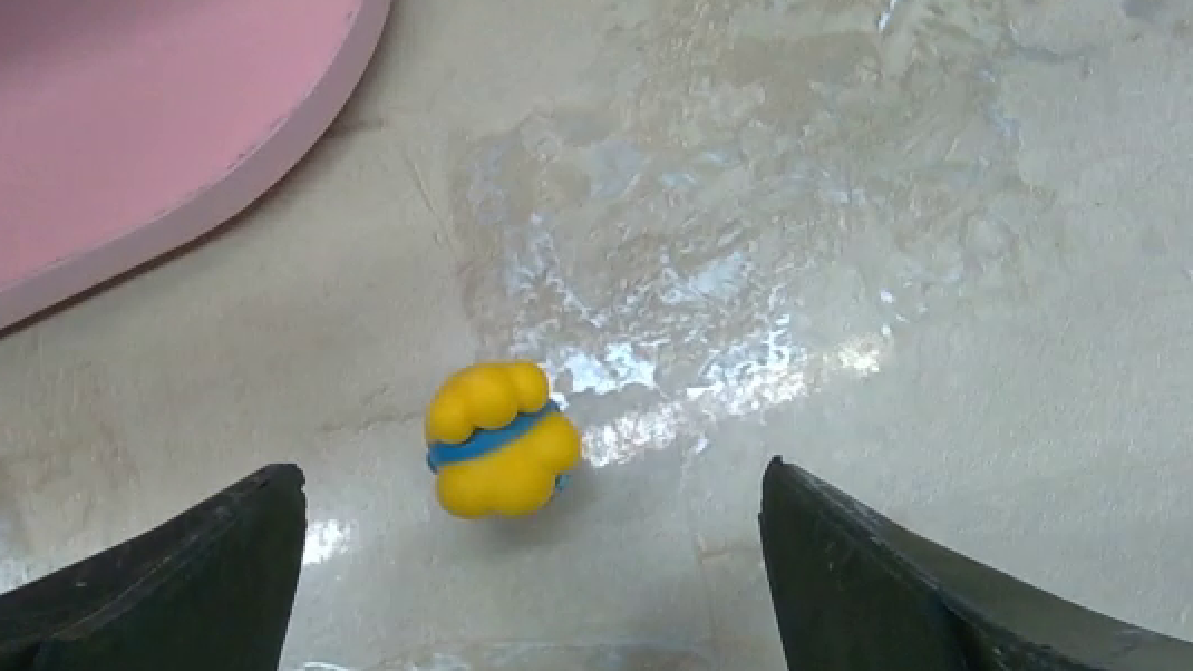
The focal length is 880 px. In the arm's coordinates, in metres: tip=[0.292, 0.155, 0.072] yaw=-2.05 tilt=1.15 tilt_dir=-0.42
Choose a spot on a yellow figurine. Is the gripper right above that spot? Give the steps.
Yellow figurine: at (502, 455)
Going straight down, the gripper lands at: (541, 499)
Error right in the picture ~ -0.007 m
Error up in the picture ~ 0.007 m
Picture right, in the arm's axes = (cos(yaw), sin(yaw)) = (cos(-2.05), sin(-2.05)) = (-0.461, -0.887)
Picture up, in the arm's axes = (-sin(yaw), cos(yaw)) = (0.887, -0.461)
Move = error right * picture right + error up * picture up = -0.007 * (-0.461, -0.887) + 0.007 * (0.887, -0.461) = (0.009, 0.003) m
New position = tip + move = (0.292, 0.155) + (0.009, 0.003) = (0.301, 0.158) m
Length of the move = sqrt(0.009**2 + 0.003**2) = 0.009 m
Lined up (within 0.02 m)? 0.009 < 0.02, so yes
